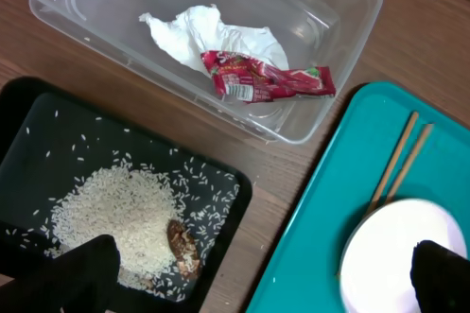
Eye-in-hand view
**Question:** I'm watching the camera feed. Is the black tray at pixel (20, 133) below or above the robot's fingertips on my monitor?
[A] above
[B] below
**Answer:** A

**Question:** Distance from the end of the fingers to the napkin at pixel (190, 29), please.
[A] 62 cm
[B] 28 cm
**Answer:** B

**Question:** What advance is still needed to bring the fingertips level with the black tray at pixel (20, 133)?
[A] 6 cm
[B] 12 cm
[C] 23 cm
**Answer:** C

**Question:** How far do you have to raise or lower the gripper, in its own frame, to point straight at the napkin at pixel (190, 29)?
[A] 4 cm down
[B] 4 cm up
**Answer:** B

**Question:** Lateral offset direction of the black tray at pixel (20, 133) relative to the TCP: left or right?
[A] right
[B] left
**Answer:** B

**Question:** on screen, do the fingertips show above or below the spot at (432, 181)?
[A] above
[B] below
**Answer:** B

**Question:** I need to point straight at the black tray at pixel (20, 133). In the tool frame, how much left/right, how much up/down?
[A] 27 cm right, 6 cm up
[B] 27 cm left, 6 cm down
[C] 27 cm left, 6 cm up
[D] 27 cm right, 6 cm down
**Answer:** B

